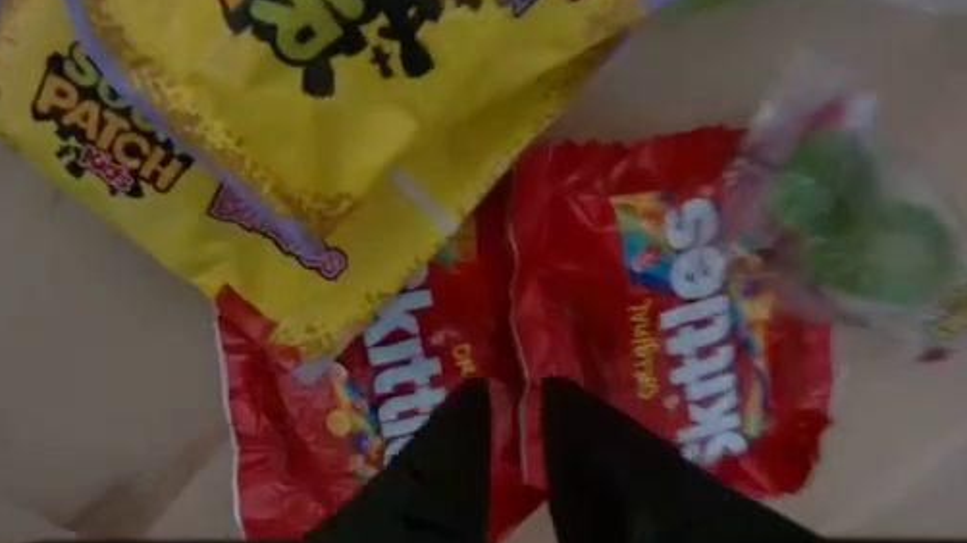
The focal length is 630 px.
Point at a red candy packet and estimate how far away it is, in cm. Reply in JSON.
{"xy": [648, 314], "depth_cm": 11.3}
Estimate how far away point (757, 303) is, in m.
0.116
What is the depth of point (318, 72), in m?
0.080
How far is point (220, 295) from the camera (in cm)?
10.7
